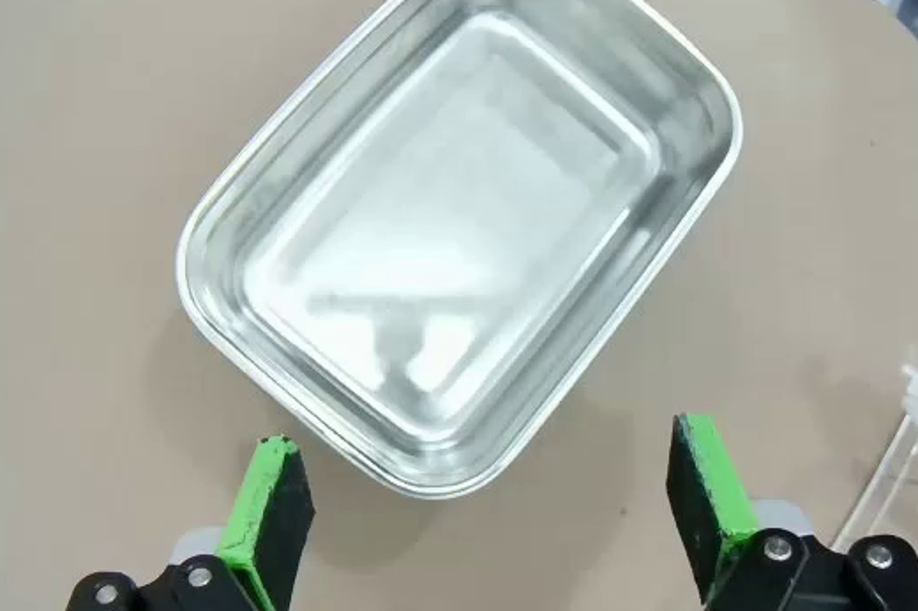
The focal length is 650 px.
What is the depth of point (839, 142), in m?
0.291
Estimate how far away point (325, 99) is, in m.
0.206
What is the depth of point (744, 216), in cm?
27.8
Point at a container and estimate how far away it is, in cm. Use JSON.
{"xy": [445, 221], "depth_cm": 25.5}
